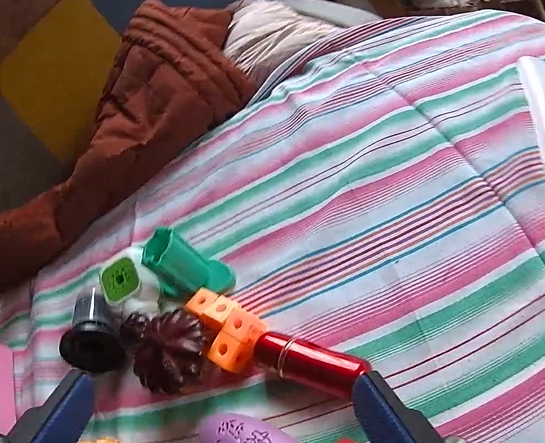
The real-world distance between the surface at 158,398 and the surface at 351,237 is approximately 0.188 m.
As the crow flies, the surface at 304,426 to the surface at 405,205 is 0.167 m.
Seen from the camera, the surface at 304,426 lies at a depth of 0.167 m.
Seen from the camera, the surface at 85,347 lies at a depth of 0.236 m.
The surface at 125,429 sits 0.206 m from the camera.
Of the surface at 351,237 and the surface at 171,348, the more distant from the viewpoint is the surface at 351,237.
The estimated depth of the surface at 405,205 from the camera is 0.237 m.
